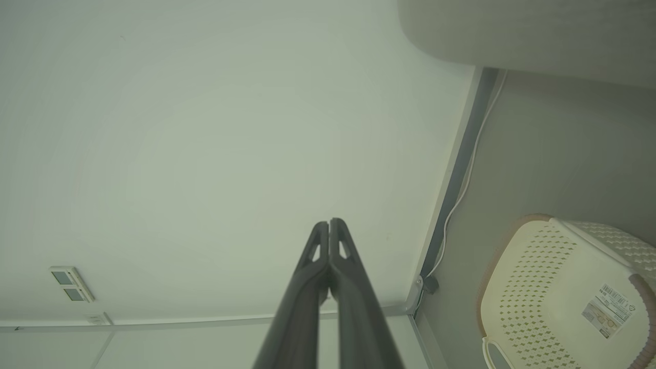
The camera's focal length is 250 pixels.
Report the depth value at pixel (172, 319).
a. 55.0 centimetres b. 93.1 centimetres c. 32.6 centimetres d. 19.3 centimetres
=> b. 93.1 centimetres
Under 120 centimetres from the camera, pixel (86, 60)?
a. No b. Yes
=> b. Yes
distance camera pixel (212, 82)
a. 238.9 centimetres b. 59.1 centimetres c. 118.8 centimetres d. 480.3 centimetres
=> b. 59.1 centimetres
